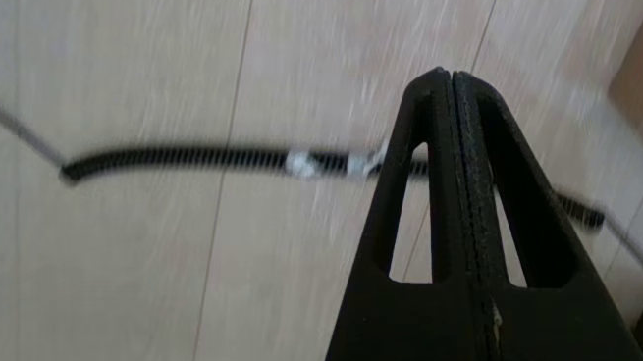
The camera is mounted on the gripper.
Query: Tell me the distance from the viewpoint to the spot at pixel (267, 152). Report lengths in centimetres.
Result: 62.3cm
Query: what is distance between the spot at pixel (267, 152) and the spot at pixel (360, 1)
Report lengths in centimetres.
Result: 17.3cm
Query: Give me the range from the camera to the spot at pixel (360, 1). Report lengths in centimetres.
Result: 54.4cm
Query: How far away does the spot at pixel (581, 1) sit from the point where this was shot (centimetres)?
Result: 51.6cm
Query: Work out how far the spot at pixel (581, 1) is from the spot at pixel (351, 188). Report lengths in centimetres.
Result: 27.7cm
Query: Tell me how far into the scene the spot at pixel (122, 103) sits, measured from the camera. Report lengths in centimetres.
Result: 62.6cm
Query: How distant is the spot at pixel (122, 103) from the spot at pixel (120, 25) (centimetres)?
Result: 7.8cm
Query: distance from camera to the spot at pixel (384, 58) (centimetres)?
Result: 56.6cm
